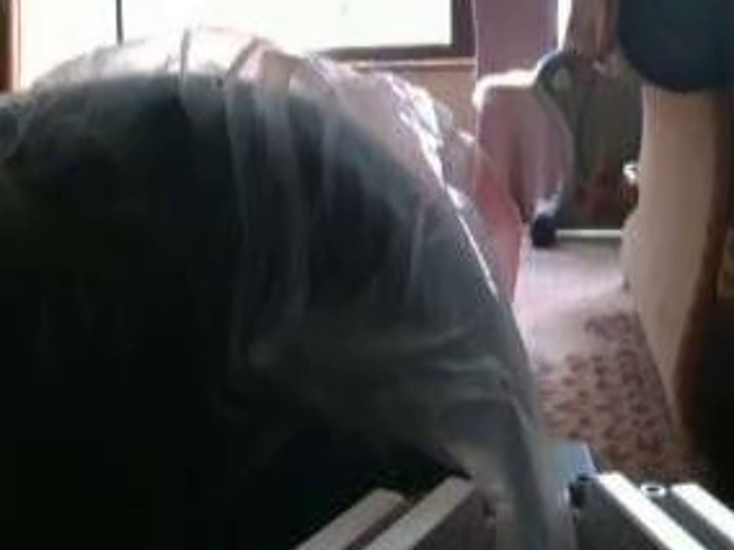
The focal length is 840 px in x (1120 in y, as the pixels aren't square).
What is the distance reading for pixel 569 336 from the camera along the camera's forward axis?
75.00 inches

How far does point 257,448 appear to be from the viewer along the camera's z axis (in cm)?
22.7

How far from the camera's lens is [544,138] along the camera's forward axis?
314.8cm

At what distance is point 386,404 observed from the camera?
219 millimetres

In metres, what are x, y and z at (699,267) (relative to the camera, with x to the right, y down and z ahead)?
(0.478, -0.007, 1.169)

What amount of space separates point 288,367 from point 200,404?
0.080 feet

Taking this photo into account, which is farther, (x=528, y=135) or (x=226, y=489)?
(x=528, y=135)

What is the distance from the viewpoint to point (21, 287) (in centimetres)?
22.3

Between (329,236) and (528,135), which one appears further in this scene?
(528,135)

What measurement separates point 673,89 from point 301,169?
3.345 feet

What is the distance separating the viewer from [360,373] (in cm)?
22.1

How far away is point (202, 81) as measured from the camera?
0.731 ft

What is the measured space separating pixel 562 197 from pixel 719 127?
175.5 cm

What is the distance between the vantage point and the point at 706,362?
1.173 meters

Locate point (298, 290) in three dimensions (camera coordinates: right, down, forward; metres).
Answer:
(-0.017, 0.003, 0.222)

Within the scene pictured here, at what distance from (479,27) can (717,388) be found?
2.577 m

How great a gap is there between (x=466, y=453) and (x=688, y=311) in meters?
1.063

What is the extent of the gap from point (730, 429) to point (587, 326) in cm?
77.9

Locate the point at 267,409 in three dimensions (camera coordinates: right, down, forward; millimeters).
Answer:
(-25, 26, 225)

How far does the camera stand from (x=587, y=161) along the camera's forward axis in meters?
2.841
